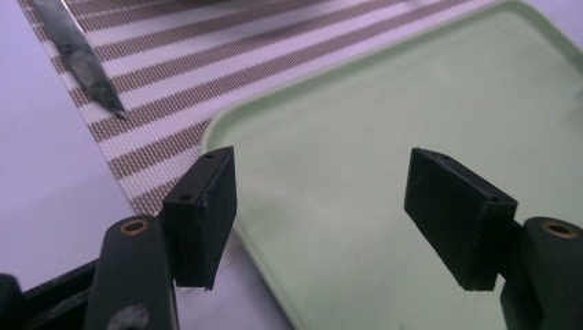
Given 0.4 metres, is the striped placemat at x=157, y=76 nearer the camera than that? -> yes
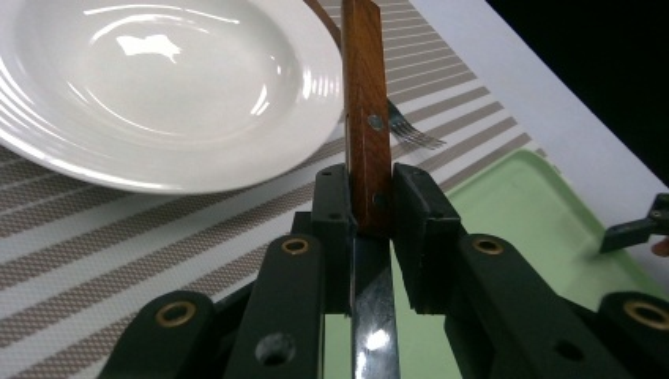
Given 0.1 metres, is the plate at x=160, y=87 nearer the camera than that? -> no
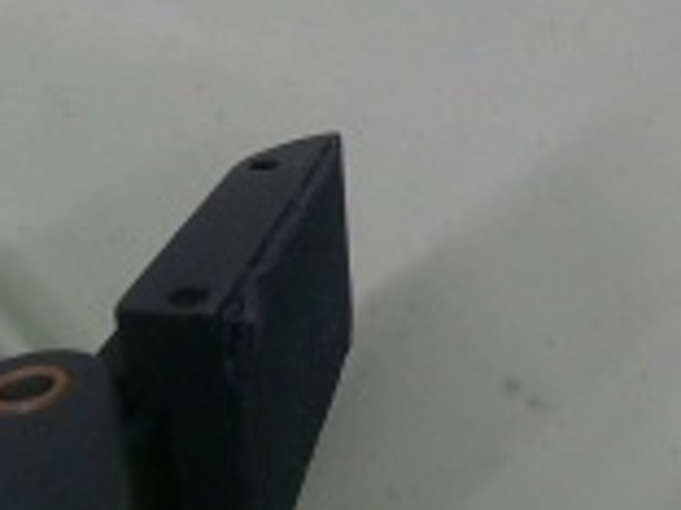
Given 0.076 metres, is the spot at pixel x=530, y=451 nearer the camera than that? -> no
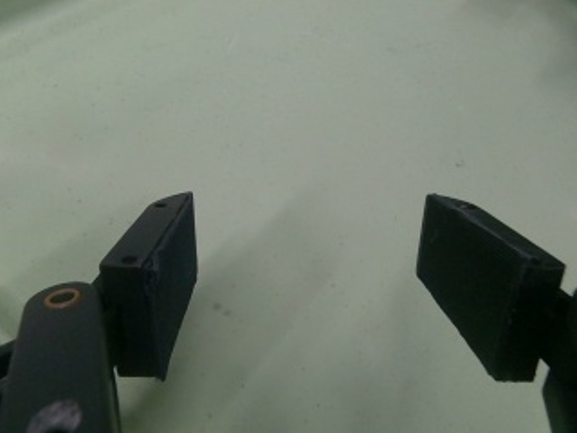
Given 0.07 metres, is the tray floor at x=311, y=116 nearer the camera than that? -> no
